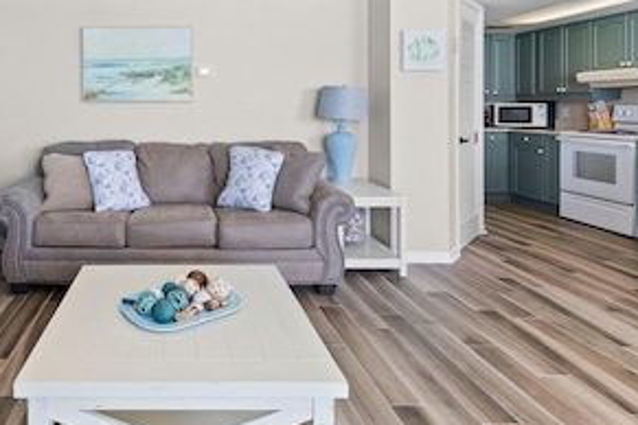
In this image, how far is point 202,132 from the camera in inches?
158

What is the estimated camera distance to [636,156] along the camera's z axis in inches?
213

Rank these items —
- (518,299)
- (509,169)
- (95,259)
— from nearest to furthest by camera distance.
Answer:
(95,259) < (518,299) < (509,169)

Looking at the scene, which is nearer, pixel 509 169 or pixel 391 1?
pixel 391 1

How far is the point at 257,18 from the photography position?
395 centimetres

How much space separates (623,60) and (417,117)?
2.61 metres

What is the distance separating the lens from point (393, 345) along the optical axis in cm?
295

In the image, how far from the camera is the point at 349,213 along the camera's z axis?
11.4 ft

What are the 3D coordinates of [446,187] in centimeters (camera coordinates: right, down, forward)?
(85, -24, 425)

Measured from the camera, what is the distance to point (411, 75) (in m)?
3.99

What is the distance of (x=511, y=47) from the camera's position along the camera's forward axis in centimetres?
686

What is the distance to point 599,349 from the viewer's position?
3193 millimetres

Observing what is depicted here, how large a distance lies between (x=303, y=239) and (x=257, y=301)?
4.19 feet

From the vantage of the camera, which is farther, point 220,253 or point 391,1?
point 391,1

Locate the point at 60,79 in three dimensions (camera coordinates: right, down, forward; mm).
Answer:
(-2050, -1035, 3603)

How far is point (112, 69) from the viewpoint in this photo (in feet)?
12.1

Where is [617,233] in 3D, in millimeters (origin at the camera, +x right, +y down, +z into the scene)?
(2490, 66, 5714)

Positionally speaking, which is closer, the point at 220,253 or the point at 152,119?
the point at 220,253

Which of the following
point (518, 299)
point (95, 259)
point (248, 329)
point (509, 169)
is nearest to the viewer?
point (248, 329)

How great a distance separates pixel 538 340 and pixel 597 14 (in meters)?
3.87

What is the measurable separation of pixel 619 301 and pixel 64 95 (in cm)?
395

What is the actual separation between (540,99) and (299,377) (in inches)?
239

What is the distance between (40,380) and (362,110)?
310 centimetres
